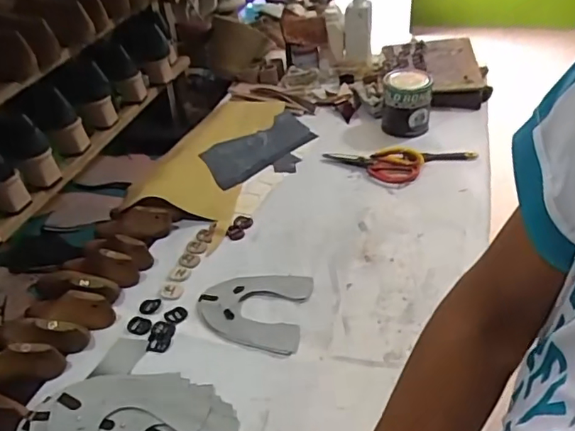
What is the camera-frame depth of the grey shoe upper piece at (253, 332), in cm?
82.0
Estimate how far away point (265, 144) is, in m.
1.169
